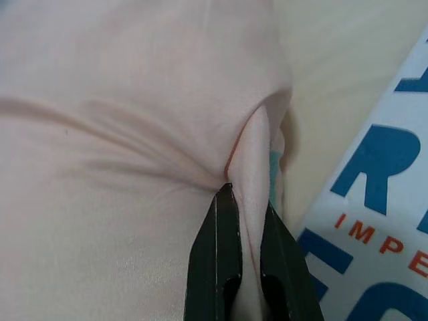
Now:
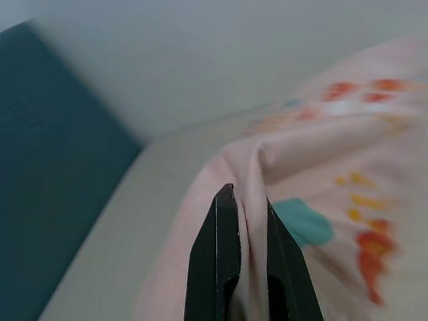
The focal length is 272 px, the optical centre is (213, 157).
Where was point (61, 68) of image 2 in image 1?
out of view
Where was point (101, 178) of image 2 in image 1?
out of view
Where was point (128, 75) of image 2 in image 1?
out of view
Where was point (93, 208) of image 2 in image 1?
out of view
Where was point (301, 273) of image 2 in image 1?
on the gripper
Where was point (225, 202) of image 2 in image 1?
on the gripper
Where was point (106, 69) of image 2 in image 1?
out of view
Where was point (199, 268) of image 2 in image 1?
on the gripper
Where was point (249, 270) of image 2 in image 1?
on the gripper
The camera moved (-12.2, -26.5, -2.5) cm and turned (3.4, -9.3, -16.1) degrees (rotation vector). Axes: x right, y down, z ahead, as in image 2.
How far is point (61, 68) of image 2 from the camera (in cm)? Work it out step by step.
Same point in image 1: out of view, so can't triangulate
Depth: about 92.7 cm
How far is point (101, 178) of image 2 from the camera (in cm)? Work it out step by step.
Same point in image 1: out of view, so can't triangulate
Depth: about 99.8 cm
